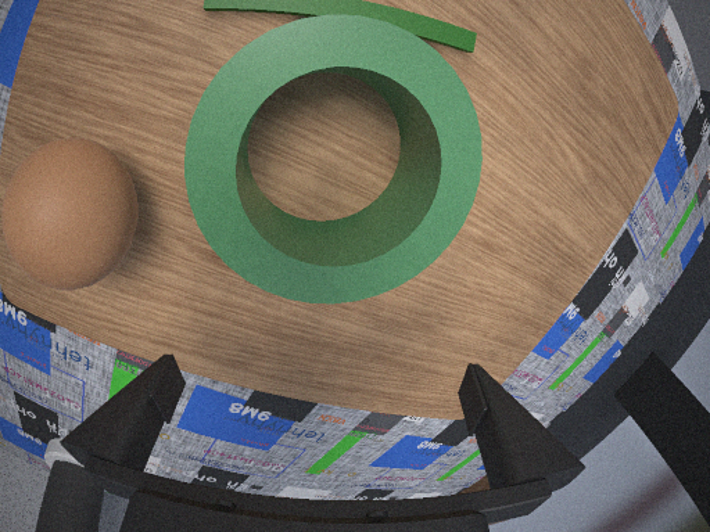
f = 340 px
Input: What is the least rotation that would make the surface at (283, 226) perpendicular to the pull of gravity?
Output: 90°
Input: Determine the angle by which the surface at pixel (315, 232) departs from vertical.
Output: 0°
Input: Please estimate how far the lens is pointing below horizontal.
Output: 57°
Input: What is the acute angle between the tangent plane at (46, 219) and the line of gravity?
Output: 66°
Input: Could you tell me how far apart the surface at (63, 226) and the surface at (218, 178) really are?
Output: 0.061 m
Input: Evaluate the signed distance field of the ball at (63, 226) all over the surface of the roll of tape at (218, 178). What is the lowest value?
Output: 0.031 m
